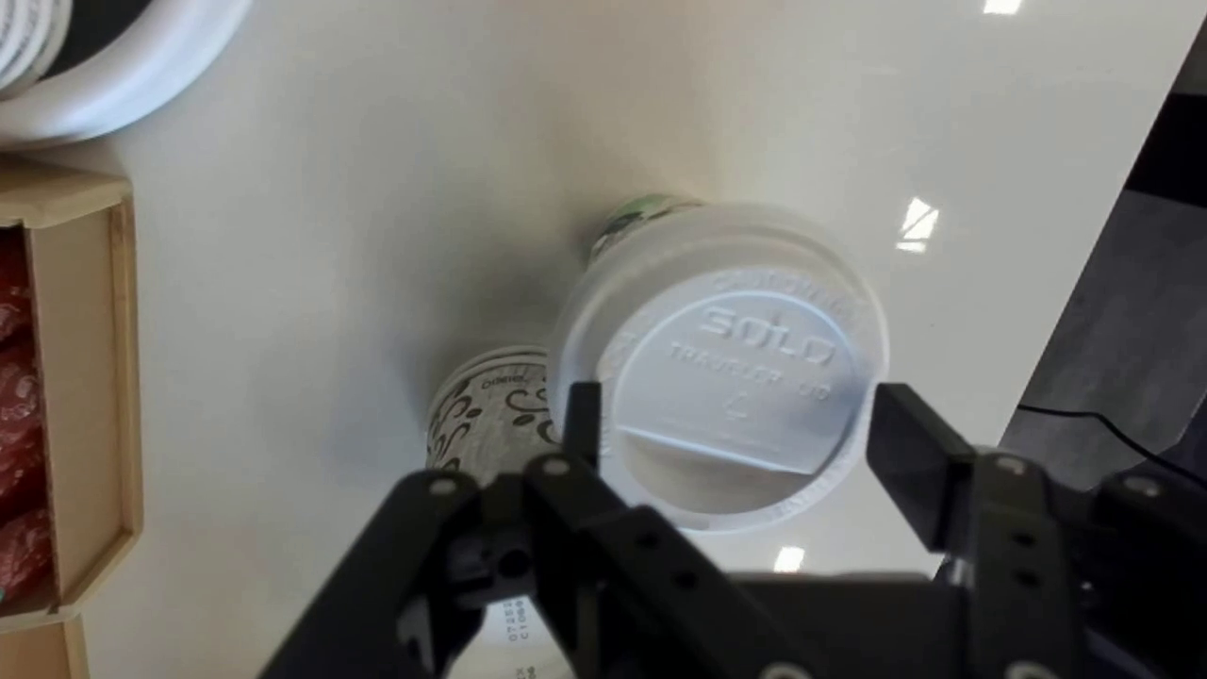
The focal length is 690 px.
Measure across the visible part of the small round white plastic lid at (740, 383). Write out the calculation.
True size: about 8.3 cm
Edge pixels: (616, 245), (833, 487)
Size in the image = sqrt((833 - 616)^2 + (487 - 245)^2) = 325 px
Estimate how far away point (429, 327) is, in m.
0.29
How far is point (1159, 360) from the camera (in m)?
1.34
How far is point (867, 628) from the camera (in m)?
0.09
